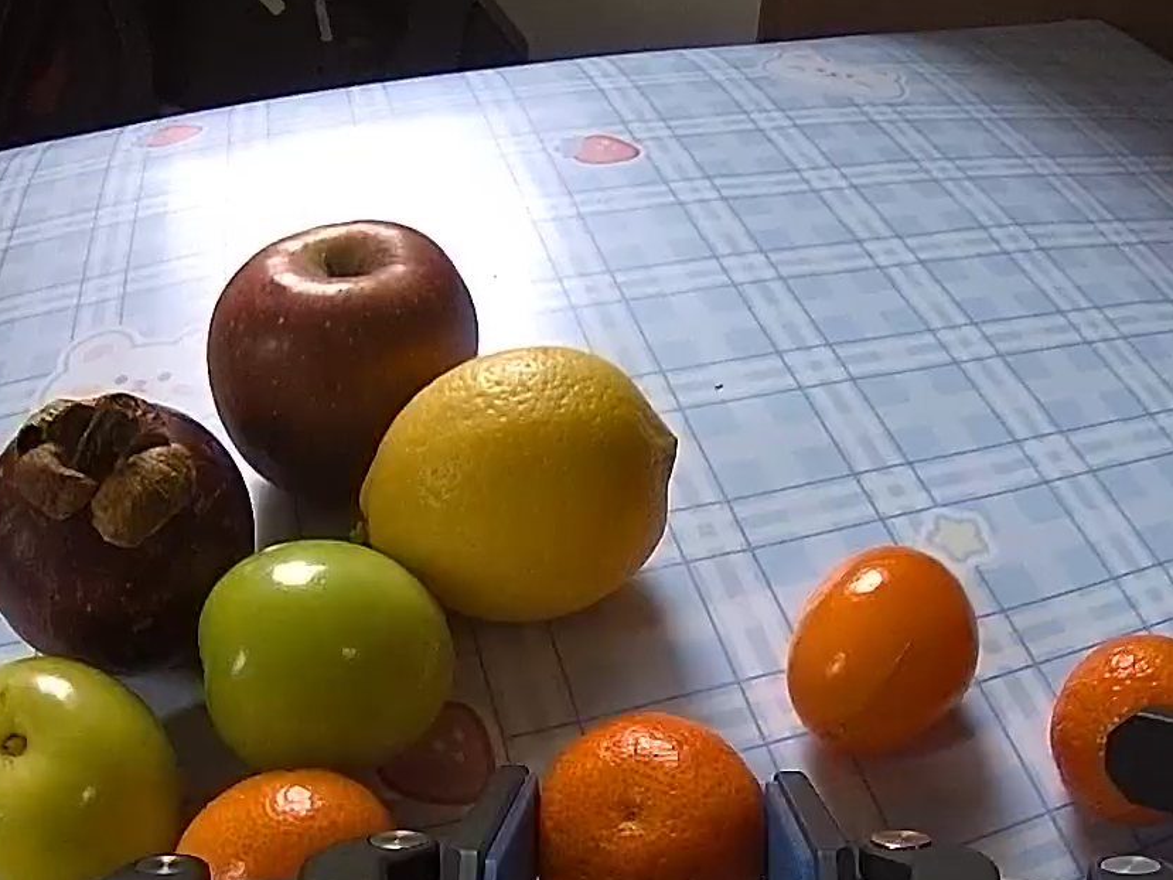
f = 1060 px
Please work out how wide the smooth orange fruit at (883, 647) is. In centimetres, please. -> About 4.2 centimetres.
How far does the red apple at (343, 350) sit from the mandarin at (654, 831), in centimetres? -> About 12.7 centimetres.
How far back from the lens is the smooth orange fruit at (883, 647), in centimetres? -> About 19.4 centimetres.
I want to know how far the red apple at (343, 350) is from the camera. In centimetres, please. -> About 21.3 centimetres.
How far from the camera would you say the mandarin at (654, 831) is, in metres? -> About 0.136 metres.
